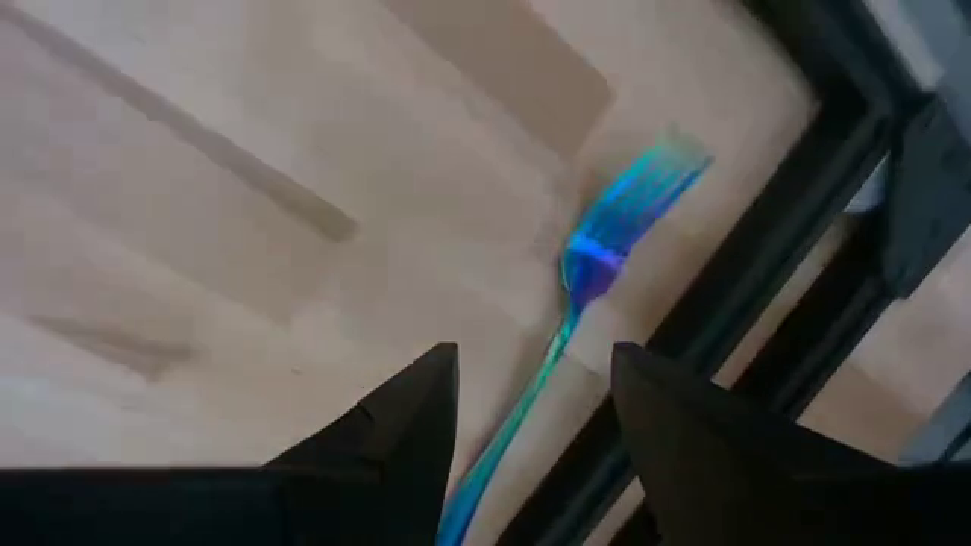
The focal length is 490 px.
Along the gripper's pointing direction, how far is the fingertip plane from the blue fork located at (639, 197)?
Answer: 9 centimeters.
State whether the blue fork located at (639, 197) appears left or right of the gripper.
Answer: Right.
